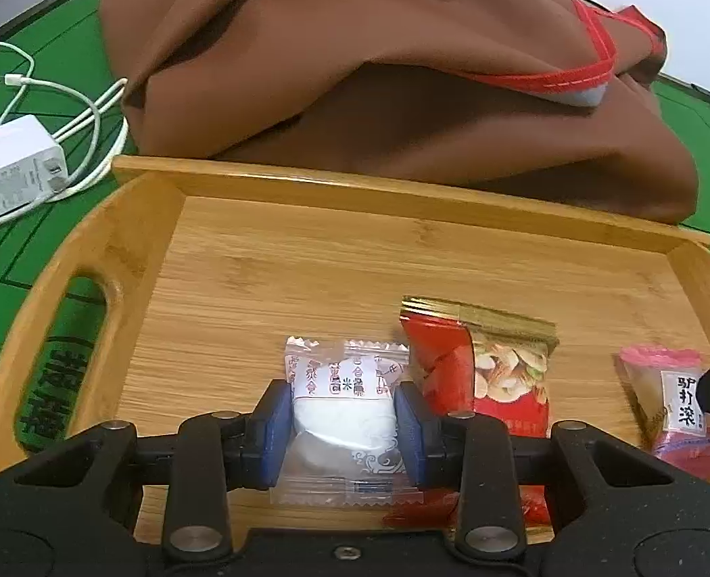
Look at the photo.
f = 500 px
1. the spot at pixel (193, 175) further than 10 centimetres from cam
yes
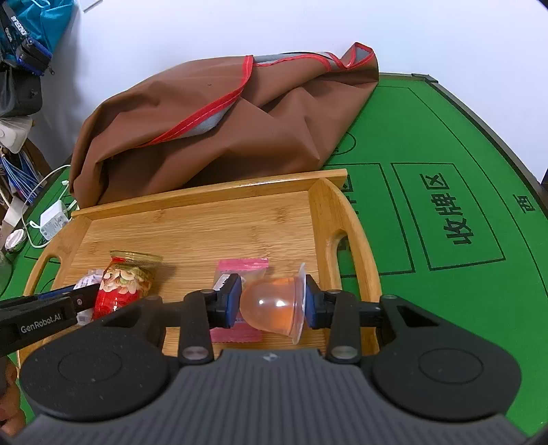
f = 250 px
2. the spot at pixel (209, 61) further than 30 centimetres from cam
yes
